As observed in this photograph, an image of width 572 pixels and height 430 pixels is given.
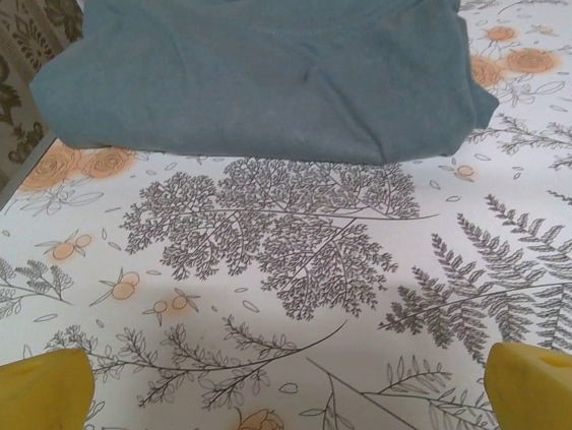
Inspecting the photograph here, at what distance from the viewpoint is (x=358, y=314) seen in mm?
166

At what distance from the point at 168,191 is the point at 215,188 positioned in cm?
2.8

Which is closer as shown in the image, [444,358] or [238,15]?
[444,358]

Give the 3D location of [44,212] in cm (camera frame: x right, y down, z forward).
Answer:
(-14.1, -0.1, 22.7)

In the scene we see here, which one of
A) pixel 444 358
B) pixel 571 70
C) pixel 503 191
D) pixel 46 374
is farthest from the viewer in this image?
pixel 571 70

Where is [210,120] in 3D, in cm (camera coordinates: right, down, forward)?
(-4.1, -5.1, 21.5)

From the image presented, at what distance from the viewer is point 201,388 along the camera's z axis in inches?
6.04

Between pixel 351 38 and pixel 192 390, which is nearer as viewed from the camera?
pixel 192 390

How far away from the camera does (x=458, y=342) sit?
0.154 m

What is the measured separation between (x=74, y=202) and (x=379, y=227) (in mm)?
173

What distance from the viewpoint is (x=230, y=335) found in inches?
6.54

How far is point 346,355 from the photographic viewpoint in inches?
6.12

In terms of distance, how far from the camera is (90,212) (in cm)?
22.2

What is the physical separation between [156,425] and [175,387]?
0.047 feet

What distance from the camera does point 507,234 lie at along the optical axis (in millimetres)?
182

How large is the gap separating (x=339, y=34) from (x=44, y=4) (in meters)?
0.301

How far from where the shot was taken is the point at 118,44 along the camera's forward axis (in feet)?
0.772

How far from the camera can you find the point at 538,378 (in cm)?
7.5

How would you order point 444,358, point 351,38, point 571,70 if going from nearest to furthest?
point 444,358
point 351,38
point 571,70

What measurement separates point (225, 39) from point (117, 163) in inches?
3.97

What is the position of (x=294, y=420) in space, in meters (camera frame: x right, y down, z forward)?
(0.003, 0.075, 0.143)

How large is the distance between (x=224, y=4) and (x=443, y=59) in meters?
0.139

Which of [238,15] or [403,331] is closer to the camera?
[403,331]
